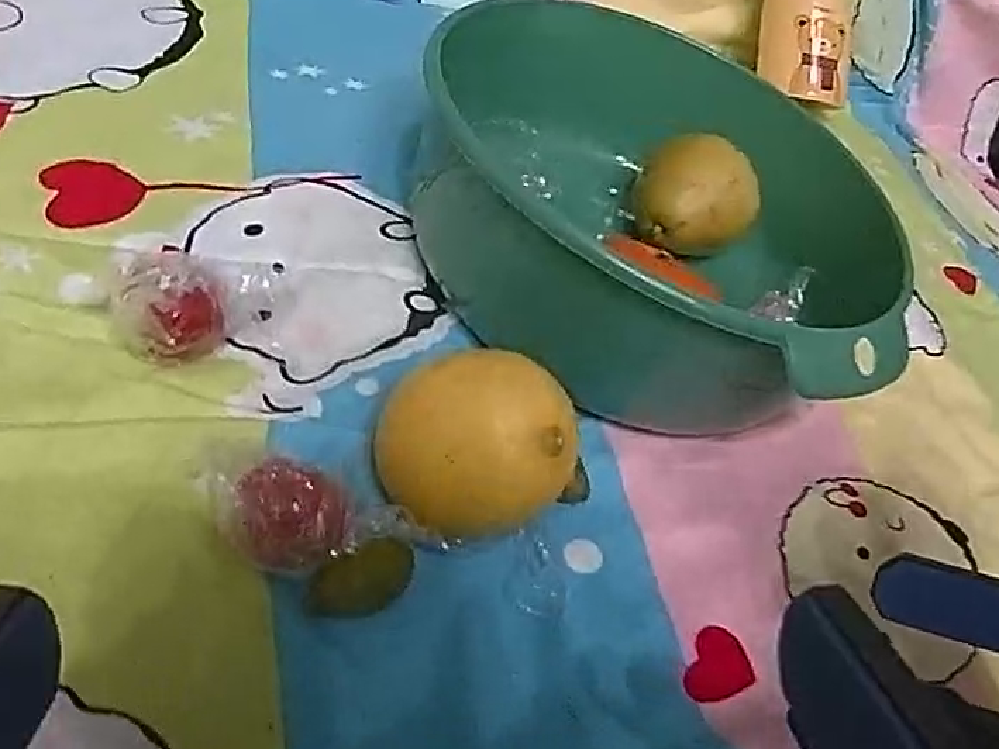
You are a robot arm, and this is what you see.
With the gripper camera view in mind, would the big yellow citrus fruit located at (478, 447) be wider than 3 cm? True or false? true
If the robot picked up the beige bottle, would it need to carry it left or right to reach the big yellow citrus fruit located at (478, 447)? left
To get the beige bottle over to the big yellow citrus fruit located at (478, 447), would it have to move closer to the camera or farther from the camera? closer
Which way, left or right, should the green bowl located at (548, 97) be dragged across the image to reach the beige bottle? right
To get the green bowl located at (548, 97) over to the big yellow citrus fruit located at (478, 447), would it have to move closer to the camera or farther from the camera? closer
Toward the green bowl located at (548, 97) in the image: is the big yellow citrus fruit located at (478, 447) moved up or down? up
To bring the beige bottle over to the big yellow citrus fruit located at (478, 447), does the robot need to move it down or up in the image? down
